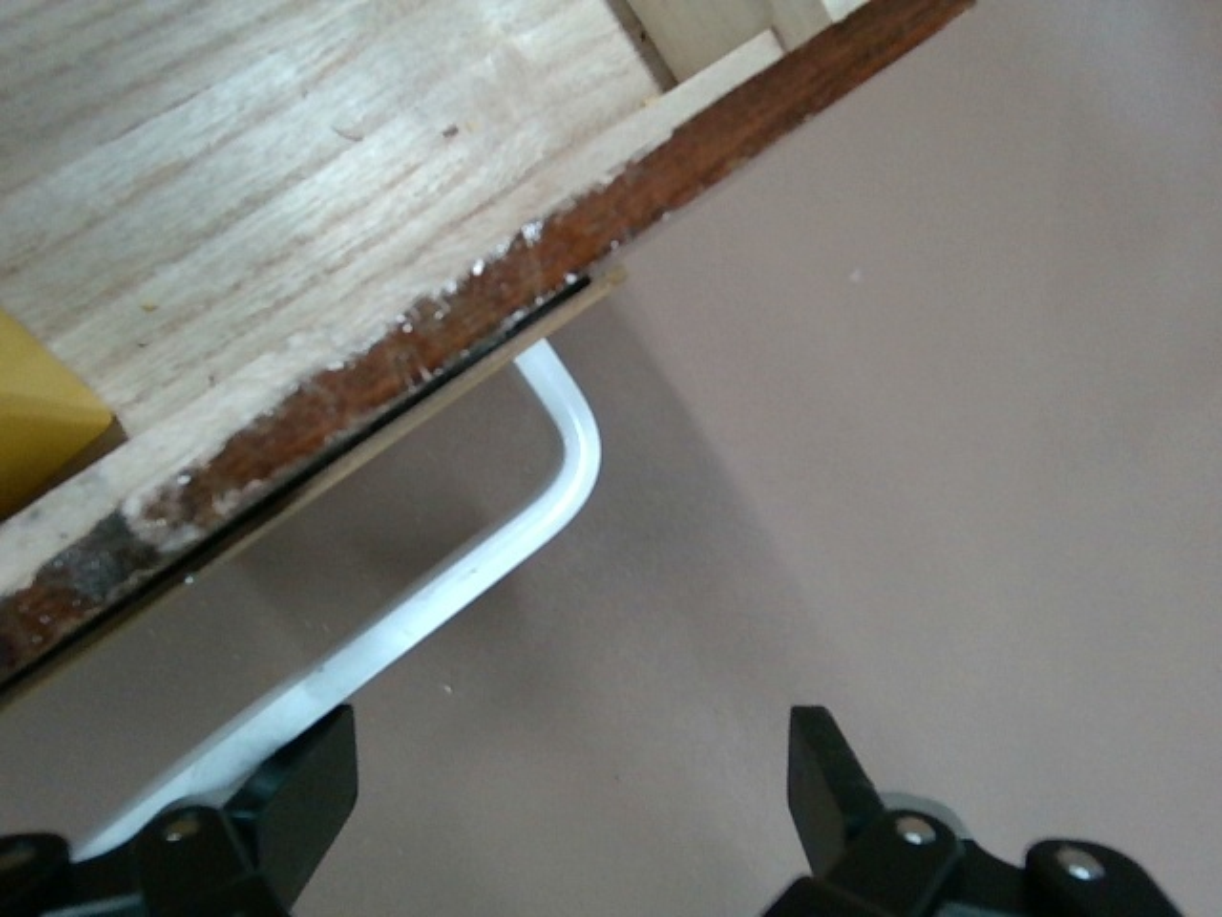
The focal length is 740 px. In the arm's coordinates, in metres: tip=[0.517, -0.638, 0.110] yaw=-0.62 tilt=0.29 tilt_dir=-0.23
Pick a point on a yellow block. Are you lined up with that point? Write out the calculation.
Yellow block: at (52, 415)
Going straight down, the gripper lands at: (507, 641)
Error right in the picture ≈ -0.092 m
Error up in the picture ≈ 0.072 m
Picture right, in the arm's axes = (cos(yaw), sin(yaw)) = (cos(-0.62), sin(-0.62)) = (0.814, -0.581)
Picture up, in the arm's axes = (-sin(yaw), cos(yaw)) = (0.581, 0.814)
Move = error right · picture right + error up · picture up = -0.092 · (0.814, -0.581) + 0.072 · (0.581, 0.814) = (-0.033, 0.112) m
New position = tip + move = (0.517, -0.638) + (-0.033, 0.112) = (0.484, -0.526) m
Length of the move = √((-0.033)² + 0.112²) = 0.117 m
Lined up (within 0.02 m)? 0.117 ≥ 0.02, so no
